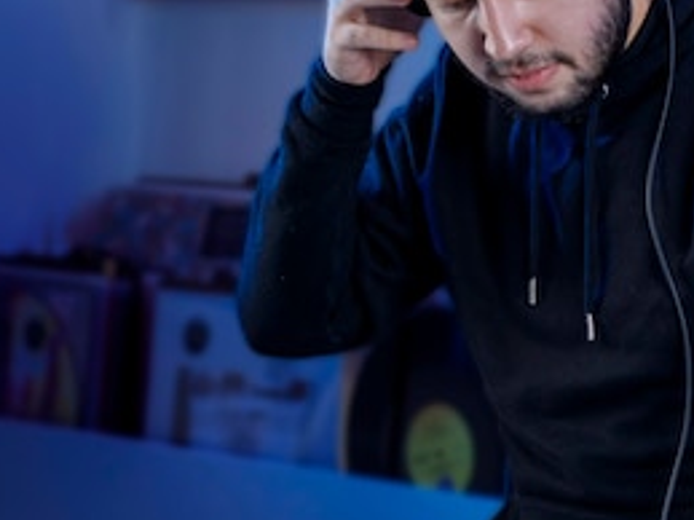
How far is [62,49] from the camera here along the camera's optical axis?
413 cm

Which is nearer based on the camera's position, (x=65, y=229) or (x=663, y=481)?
(x=663, y=481)

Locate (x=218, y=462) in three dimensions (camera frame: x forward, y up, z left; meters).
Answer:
(3.45, -0.27, 0.17)

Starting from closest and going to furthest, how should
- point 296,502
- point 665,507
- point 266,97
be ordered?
point 665,507
point 296,502
point 266,97

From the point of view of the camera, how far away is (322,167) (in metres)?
1.97

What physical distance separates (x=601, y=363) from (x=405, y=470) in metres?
1.47

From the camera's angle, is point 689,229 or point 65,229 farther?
point 65,229

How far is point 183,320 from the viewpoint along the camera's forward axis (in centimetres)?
356

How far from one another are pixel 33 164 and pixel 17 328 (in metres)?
0.45

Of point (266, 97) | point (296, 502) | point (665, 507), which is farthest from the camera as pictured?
point (266, 97)

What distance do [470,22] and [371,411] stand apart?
160 centimetres

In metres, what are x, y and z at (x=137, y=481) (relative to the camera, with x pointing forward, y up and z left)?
(3.53, -0.30, 0.28)

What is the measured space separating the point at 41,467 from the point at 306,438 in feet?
1.44

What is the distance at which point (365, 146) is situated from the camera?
198 centimetres

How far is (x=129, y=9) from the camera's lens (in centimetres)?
423

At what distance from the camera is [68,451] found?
3605 millimetres

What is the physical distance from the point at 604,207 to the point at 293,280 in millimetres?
272

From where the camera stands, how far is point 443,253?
6.54 feet

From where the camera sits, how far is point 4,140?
160 inches

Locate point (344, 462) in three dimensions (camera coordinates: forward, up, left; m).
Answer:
(3.35, -0.26, 0.00)

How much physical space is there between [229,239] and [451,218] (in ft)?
5.82

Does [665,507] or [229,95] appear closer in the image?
[665,507]

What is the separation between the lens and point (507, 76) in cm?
177
